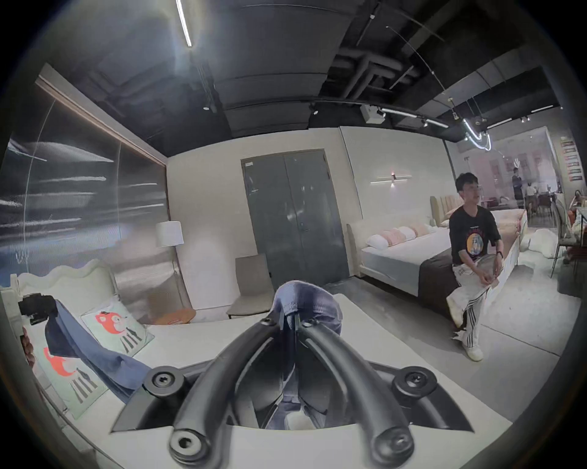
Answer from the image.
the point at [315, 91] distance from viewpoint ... 177.2 centimetres
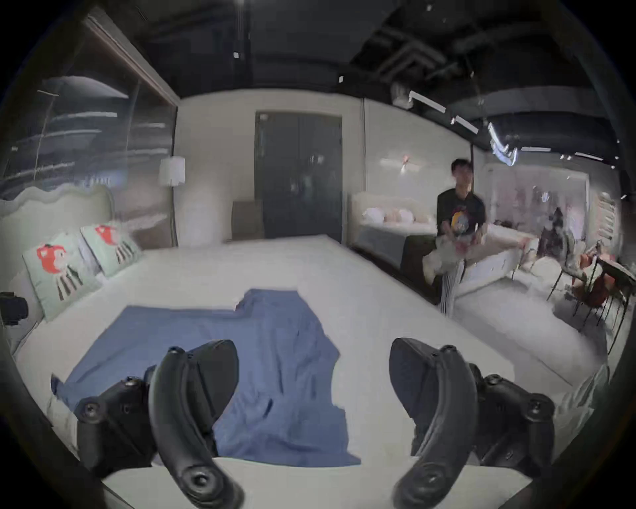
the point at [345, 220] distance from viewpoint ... 324.6 centimetres
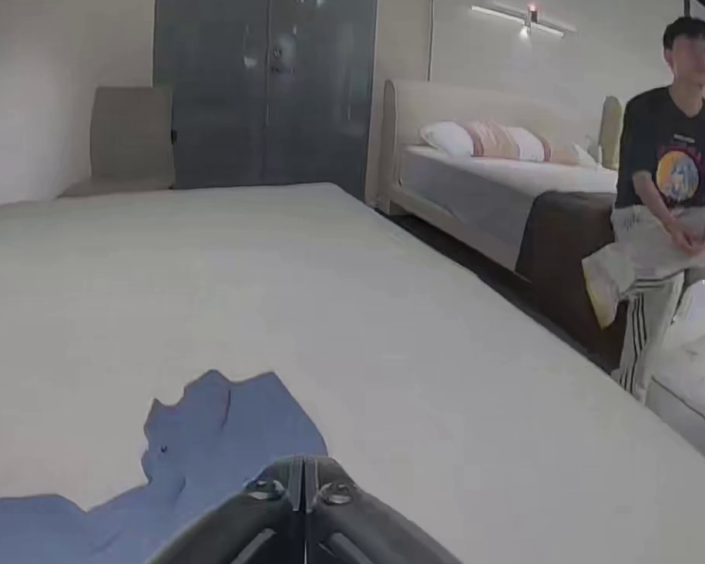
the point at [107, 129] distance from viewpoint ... 160.3 centimetres
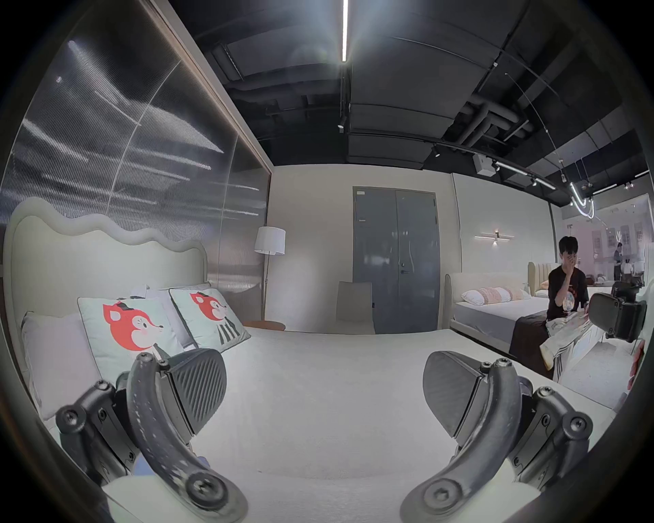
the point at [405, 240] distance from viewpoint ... 287.0 centimetres
